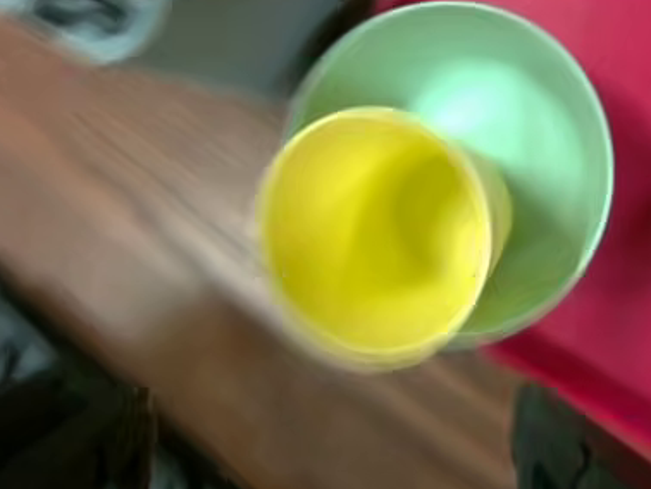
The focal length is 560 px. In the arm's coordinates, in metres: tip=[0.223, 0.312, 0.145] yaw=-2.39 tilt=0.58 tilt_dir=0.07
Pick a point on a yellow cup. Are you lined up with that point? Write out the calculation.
Yellow cup: at (374, 233)
Spot straight below the gripper: (445, 307)
Gap right in the image: about -0.048 m
Gap up in the image: about 0.010 m
Image right, in the arm's axes = (cos(yaw), sin(yaw)) = (cos(-2.39), sin(-2.39)) = (-0.731, -0.683)
Image up, in the arm's axes = (-sin(yaw), cos(yaw)) = (0.683, -0.731)
Move = gap right * image right + gap up * image up = -0.048 * (-0.731, -0.683) + 0.010 * (0.683, -0.731) = (0.042, 0.025) m
Goal = tip + move = (0.223, 0.312) + (0.042, 0.025) = (0.265, 0.337) m
Length of the move = sqrt(0.042^2 + 0.025^2) = 0.049 m
Lined up (within 0.02 m)? 0.049 >= 0.02, so no
